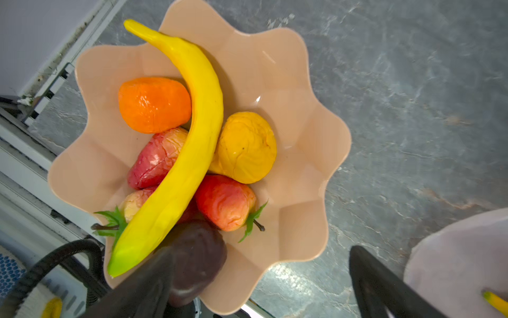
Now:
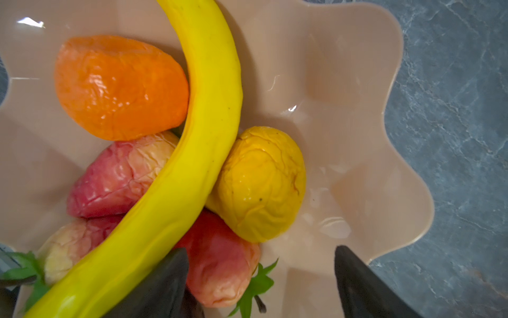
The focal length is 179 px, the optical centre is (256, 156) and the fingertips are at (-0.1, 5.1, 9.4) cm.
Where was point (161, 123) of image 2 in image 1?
[178, 119]
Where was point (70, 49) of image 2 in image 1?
[127, 86]
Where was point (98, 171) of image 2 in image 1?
[146, 155]
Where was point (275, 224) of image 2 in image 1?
[256, 164]
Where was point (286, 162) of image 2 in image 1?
[256, 127]
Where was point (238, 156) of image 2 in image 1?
[226, 129]
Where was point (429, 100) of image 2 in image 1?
[355, 74]
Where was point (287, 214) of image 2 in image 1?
[264, 157]
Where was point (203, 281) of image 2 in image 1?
[218, 211]
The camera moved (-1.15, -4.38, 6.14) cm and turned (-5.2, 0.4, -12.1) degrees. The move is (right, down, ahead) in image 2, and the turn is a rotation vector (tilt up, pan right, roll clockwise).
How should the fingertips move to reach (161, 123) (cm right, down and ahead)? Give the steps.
Match in image 1: (178, 119)
Lens distortion: small
Corrected for the turn = (178, 119) rotated by (5.2, -0.4, 12.1) degrees = (186, 85)
Parallax in y = 85 - 123 = -38 px
Pixels from centre = 85 - 156 = -71 px
Depth = (focal length · move down - pixels from centre · move ahead) / parallax = (179 · (-4.38) - (-71) · 6.14) / (-38) = (-784.02 - (-435.94)) / (-38) = -348.08 / (-38) = 9.2 cm
Right of the camera = (x - centre x) · depth / focal length = (161 - 256) · 9.2 / 179 = -4.9 cm
Down from the camera = (y - centre y) · depth / focal length = (123 - 156) · 9.2 / 179 = -1.7 cm
Offset = (right, down, depth) - fingertips = (-4.9, -1.7, 9.2) - (-0.1, 5.1, 9.4) = (-4.8, -6.8, -0.2) cm
Would closing now pinch that exact spot? no
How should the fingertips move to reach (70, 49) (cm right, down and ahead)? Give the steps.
Match in image 1: (127, 86)
Lens distortion: small
Corrected for the turn = (127, 86) rotated by (5.2, -0.4, 12.1) degrees = (139, 39)
Parallax in x = 139 - 70 = 69 px
Pixels from centre = 139 - 256 = -117 px
Depth = (focal length · move right - pixels from centre · move ahead) / parallax = (179 · (-1.15) - (-117) · 6.14) / 69 = (-205.85 - (-718.38)) / 69 = 512.53 / 69 = 7.4 cm
Right of the camera ≈ -7.8 cm
Down from the camera ≈ -4.2 cm
Offset = (right, down, depth) - fingertips = (-7.8, -4.2, 7.4) - (-0.1, 5.1, 9.4) = (-7.7, -9.3, -2.0) cm
Would closing now pinch that exact spot? no
